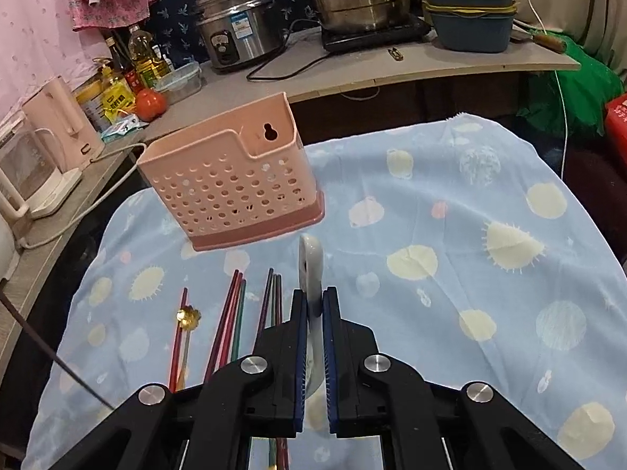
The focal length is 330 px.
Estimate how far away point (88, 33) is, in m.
0.861
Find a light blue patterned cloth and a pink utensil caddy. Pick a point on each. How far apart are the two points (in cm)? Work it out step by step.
Light blue patterned cloth: pixel (477, 270), depth: about 28.3 cm
Pink utensil caddy: pixel (234, 179), depth: about 35.3 cm
Difference across the image: about 25.8 cm
Depth difference = 35.3 - 28.3 = 7.0 cm
Distance = sqrt(difference across the image^2 + depth difference^2) = sqrt(25.8^2 + 7.0^2) = 26.7 cm
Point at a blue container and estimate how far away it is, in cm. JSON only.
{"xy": [483, 32], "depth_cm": 56.2}
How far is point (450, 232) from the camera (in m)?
0.320
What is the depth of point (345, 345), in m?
0.088
